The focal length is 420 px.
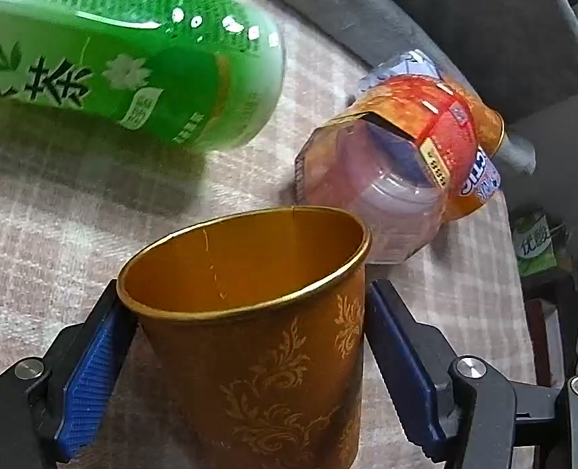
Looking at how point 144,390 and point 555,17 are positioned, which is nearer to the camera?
point 144,390

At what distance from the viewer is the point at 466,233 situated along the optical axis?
0.356m

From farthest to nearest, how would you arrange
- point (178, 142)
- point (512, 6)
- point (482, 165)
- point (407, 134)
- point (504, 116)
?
point (504, 116)
point (512, 6)
point (482, 165)
point (407, 134)
point (178, 142)

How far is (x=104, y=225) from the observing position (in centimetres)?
14.2

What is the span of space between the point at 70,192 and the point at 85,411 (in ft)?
0.292

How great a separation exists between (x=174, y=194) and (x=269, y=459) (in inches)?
4.37

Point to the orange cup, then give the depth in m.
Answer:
(259,350), 0.086 m

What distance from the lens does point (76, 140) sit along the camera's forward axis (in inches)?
5.61

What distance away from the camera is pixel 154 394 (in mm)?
135

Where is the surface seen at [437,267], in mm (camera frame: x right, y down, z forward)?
(112, 27, 300)

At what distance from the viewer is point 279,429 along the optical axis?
0.098m

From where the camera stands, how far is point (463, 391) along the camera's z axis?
0.256 feet

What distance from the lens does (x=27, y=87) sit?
0.103 metres

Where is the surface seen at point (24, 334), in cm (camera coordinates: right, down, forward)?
(-8.3, 3.5, 11.1)

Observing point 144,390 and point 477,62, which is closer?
point 144,390

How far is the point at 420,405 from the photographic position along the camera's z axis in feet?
0.262

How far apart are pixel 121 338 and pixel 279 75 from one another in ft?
0.346

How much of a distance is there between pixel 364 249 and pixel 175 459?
10.3cm
